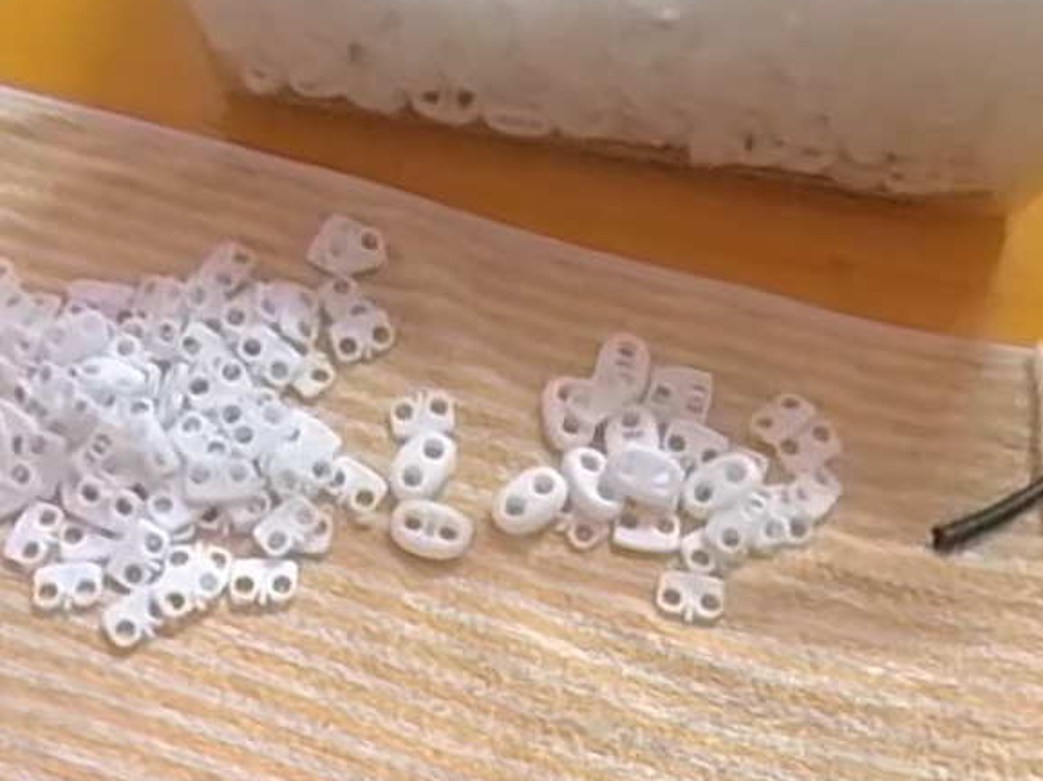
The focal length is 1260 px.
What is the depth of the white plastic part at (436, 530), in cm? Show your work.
Opposite edges: (387, 530), (473, 530)
True size ~ 2.4 cm
Apparent size = 473 - 387 = 86 px
Distance = focal length * true size / apparent size = 1260 * 2.4 / 86 = 35.2 cm
